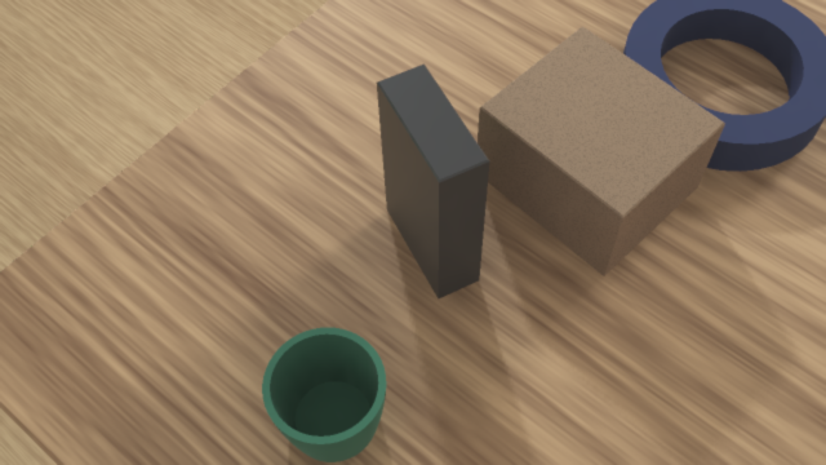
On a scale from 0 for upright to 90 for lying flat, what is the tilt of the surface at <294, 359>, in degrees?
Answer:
Approx. 6 deg
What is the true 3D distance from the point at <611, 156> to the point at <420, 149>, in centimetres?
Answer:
Approx. 10.4 cm
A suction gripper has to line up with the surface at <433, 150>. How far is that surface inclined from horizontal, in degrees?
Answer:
Approx. 0 deg
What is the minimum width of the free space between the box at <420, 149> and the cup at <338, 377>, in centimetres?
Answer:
Approx. 5.2 cm
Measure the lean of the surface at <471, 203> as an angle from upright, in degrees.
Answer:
Approx. 0 deg
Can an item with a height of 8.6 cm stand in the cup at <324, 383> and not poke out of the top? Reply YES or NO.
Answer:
NO
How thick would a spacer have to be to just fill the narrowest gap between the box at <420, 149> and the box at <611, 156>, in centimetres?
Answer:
Approx. 2.9 cm
